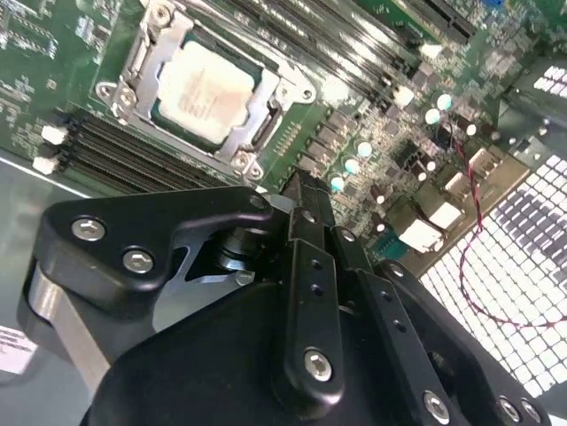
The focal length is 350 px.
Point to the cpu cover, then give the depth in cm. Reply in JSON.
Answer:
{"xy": [282, 89], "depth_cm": 18.6}

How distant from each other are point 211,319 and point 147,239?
22 millimetres

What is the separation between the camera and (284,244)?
10.4 cm

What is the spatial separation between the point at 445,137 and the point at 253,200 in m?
0.140

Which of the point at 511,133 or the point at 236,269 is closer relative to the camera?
the point at 236,269

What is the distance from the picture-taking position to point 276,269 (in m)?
0.098

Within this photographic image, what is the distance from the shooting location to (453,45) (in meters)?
0.182

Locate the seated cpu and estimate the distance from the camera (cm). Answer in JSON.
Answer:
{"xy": [205, 89], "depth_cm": 18.2}

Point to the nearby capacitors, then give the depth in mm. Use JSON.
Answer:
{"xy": [363, 152], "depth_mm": 204}

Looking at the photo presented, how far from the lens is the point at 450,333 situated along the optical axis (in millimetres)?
96

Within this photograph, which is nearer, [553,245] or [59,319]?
[59,319]

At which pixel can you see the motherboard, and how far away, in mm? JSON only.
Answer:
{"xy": [52, 52], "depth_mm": 177}

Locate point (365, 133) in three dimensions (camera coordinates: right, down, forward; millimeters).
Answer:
(49, -46, 207)

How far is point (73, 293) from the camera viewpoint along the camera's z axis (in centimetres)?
6.7

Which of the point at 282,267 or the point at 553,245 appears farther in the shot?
the point at 553,245

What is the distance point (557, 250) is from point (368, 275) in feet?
0.376

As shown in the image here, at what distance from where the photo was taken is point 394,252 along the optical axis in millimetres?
243

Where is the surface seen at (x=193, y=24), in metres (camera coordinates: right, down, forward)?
(-0.042, -0.090, 0.167)

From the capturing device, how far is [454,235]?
0.209 metres

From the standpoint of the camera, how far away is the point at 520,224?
0.177m

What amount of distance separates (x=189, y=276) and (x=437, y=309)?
73mm
